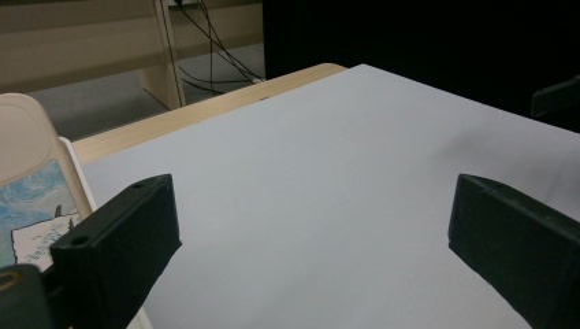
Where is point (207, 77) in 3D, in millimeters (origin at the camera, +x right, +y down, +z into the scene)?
(-593, -627, 2130)

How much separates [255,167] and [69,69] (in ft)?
4.678

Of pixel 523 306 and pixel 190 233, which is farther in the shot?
pixel 190 233

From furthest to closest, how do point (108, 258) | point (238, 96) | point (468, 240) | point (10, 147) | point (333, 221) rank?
point (238, 96) > point (333, 221) > point (10, 147) > point (468, 240) > point (108, 258)

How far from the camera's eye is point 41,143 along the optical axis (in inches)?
7.82

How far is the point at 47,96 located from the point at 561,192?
2522mm

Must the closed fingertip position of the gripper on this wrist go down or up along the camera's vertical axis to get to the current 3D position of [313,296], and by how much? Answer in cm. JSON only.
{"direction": "down", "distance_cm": 9.3}

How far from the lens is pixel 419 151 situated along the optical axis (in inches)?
15.50

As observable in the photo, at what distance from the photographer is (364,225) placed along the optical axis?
0.941 ft

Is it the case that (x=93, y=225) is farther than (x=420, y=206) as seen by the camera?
No

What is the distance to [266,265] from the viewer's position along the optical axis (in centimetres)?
24.7

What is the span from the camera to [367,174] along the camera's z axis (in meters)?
0.351

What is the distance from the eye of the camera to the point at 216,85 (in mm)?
2044

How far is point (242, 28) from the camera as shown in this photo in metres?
1.726

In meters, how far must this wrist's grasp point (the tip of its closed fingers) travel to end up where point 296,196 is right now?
0.203

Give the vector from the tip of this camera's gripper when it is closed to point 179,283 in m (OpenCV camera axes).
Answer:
(-0.095, 0.084, 0.116)

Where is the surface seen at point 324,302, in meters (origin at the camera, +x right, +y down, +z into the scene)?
(0.027, 0.104, 0.223)

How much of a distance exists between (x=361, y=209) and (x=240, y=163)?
0.150m

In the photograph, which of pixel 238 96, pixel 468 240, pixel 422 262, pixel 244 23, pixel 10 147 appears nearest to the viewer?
pixel 468 240

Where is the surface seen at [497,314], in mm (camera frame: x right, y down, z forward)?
(156, 113, 222)

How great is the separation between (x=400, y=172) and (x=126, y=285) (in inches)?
13.31

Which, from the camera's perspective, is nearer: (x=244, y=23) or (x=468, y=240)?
(x=468, y=240)

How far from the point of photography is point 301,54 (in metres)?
1.443

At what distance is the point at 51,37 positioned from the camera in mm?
1224

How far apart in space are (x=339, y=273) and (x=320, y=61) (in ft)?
4.359

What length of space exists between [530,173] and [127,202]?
1.458 ft

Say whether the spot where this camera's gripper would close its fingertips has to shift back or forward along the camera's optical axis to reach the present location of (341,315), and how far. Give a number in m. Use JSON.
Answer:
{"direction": "forward", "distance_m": 0.102}
